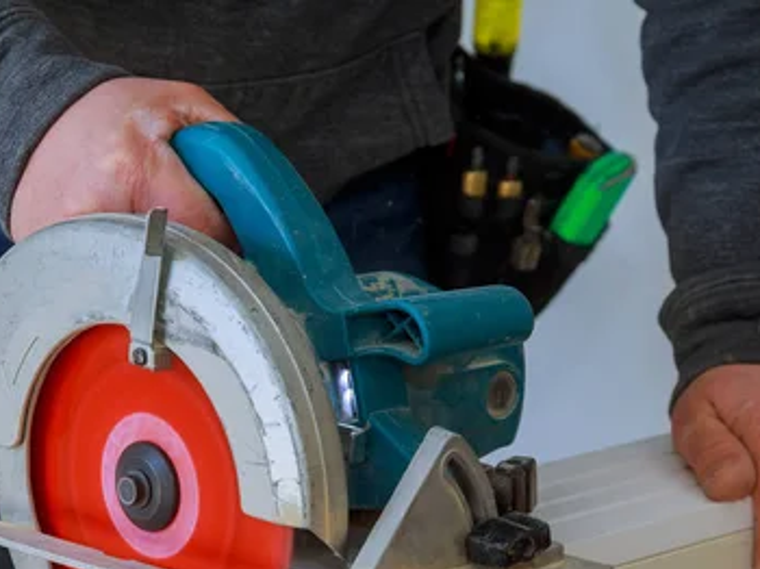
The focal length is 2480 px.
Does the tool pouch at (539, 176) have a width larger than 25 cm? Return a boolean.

False

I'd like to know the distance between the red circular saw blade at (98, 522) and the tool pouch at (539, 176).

Approximately 52.8 cm.

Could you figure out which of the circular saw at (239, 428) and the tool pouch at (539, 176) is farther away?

The tool pouch.

